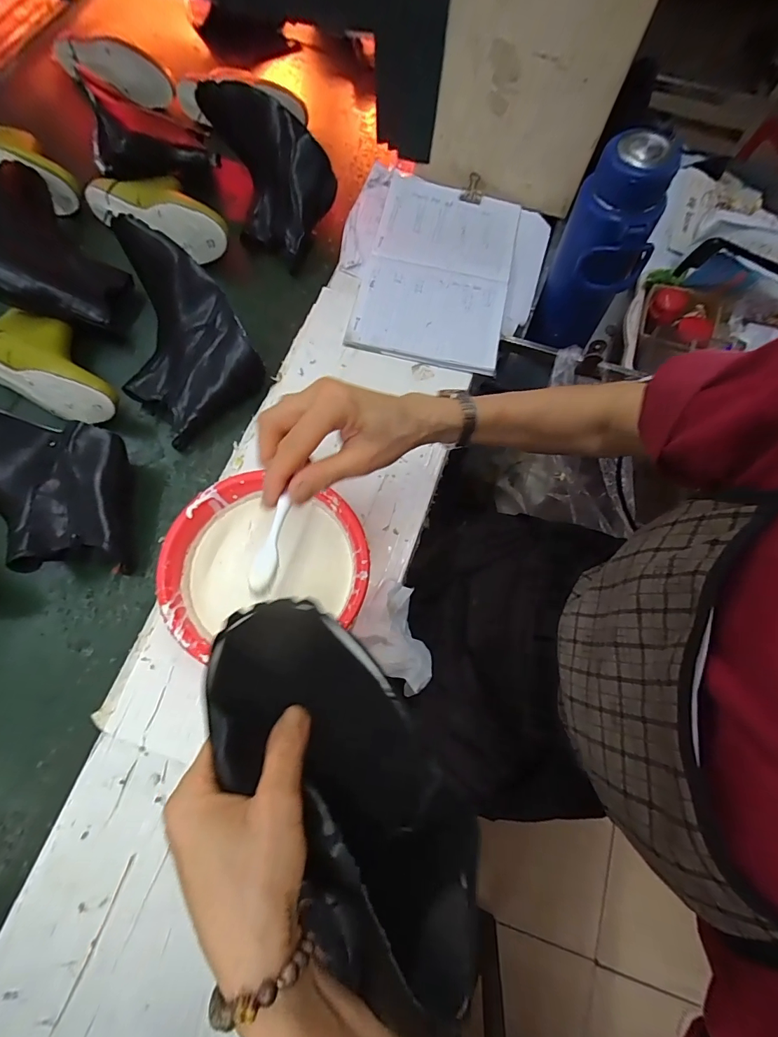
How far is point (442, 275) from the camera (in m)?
0.59
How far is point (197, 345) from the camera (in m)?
0.47
